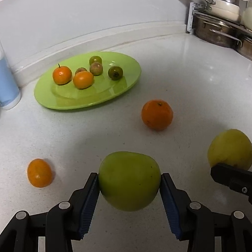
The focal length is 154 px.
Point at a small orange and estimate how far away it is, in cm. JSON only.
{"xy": [39, 173], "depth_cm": 14.6}
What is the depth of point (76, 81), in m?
0.251
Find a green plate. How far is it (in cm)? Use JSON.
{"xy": [121, 85], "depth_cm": 25.5}
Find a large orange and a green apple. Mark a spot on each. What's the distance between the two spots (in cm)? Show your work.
Large orange: pixel (157, 115), depth ≈ 18.8 cm
Green apple: pixel (129, 180), depth ≈ 9.7 cm
Gap across the image ≈ 6.5 cm
Depth gap = 18.8 − 9.7 = 9.1 cm
Total distance = √(gap across the image² + depth gap²) = √(6.5² + 9.1²) = 11.2 cm
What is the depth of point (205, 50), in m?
0.431
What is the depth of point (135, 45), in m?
0.427
